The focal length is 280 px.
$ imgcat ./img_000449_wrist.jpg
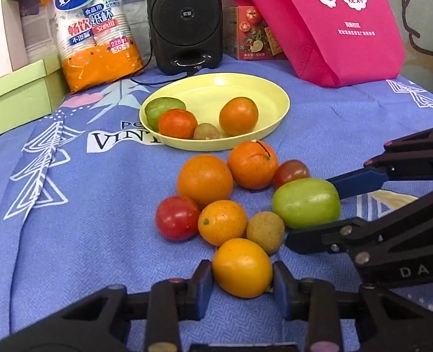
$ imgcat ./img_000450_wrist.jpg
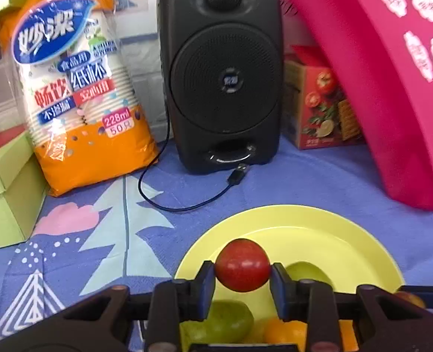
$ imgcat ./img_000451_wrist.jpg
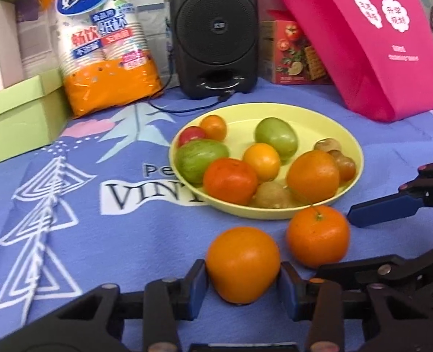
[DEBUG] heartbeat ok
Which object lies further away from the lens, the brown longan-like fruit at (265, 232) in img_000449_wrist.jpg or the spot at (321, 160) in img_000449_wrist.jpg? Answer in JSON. {"answer": "spot at (321, 160) in img_000449_wrist.jpg"}
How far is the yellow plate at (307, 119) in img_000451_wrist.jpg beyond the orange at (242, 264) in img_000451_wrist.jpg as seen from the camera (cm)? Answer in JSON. {"answer_cm": 17.9}
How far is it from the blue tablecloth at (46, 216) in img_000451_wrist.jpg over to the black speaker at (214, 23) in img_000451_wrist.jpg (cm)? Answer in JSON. {"answer_cm": 31.4}
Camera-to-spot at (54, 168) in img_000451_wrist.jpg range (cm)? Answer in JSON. {"answer_cm": 27.0}
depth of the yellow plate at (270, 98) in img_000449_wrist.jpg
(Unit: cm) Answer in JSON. {"answer_cm": 35.9}
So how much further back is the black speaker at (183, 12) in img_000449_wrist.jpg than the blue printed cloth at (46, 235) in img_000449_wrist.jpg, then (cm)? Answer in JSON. {"answer_cm": 21.5}
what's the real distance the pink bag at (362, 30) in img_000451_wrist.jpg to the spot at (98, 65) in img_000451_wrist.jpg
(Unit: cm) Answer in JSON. {"answer_cm": 37.7}
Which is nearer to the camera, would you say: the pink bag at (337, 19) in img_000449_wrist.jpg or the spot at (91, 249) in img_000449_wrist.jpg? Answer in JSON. {"answer": "spot at (91, 249) in img_000449_wrist.jpg"}
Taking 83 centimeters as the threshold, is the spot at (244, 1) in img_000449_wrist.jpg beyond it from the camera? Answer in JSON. {"answer": false}
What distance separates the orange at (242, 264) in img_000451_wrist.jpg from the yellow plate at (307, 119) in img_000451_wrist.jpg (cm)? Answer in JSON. {"answer_cm": 22.9}
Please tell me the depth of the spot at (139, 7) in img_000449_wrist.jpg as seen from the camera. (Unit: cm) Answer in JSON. {"answer_cm": 48.4}
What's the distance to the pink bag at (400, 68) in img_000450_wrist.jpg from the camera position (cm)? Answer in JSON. {"answer_cm": 22.1}
